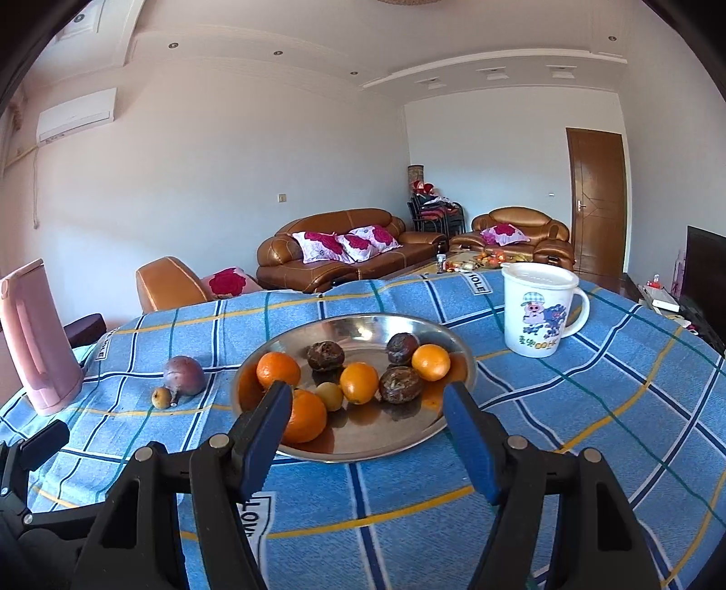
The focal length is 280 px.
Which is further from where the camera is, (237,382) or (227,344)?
(227,344)

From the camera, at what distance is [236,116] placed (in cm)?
205.1

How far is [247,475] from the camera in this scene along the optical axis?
0.07 m

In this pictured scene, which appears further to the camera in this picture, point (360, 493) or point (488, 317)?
point (488, 317)

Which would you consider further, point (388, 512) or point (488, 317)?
point (488, 317)

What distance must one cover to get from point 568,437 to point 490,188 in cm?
423.0

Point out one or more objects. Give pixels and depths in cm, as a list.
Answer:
- blue checked tablecloth [567,408]: 19.9 cm
- metal plate [363,328]: 35.9 cm
- small yellowish fruit [331,396]: 23.8 cm
- white mug [537,308]: 26.4 cm

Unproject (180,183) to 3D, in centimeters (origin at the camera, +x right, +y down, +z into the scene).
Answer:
(-163.8, -114.1, 186.0)

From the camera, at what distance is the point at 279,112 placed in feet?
7.80

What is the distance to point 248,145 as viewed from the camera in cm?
225.5

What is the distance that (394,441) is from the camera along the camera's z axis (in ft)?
0.69

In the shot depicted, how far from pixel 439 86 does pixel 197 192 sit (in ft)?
12.02

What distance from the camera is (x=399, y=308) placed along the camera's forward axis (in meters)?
0.38

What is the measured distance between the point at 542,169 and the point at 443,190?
164.1 centimetres

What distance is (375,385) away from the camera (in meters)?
0.25

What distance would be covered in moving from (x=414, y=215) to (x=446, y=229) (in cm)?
60.1

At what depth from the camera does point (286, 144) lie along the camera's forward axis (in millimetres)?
2561

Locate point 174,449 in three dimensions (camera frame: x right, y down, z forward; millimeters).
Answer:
(-181, 130, 195)
